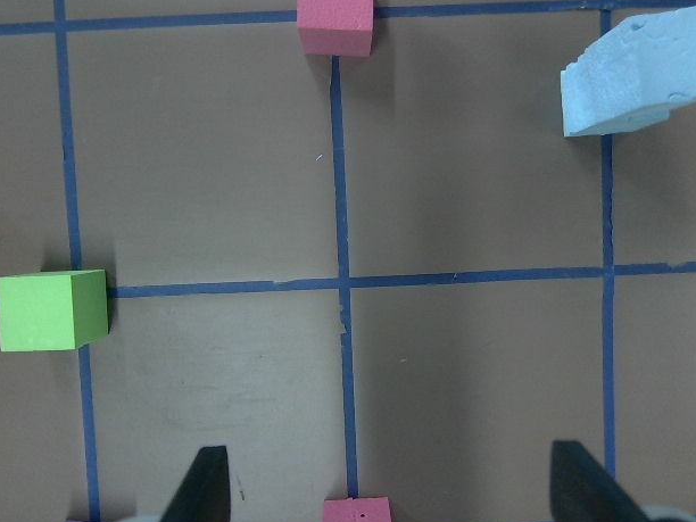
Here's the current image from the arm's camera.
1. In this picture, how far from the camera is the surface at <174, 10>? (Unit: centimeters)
46.6 centimeters.
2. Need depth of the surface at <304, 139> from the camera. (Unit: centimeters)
47.3 centimeters.
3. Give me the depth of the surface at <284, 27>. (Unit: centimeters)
46.8 centimeters.
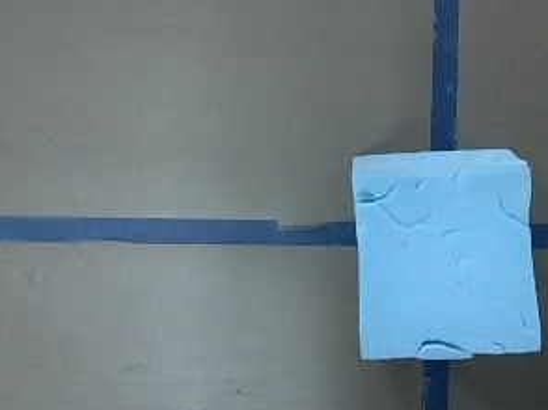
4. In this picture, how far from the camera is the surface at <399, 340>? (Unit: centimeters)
28.2 centimeters.
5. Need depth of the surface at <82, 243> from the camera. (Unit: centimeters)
35.5 centimeters.
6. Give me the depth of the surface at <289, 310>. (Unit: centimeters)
35.0 centimeters.
